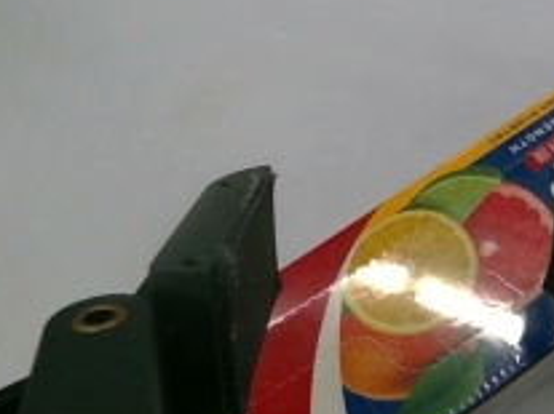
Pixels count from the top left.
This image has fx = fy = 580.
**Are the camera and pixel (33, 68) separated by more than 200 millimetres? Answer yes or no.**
yes

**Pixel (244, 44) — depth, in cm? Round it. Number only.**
25

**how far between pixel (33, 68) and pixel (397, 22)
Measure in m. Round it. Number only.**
0.17

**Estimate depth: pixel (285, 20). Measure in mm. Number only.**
253

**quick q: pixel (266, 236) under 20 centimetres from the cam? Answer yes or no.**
yes

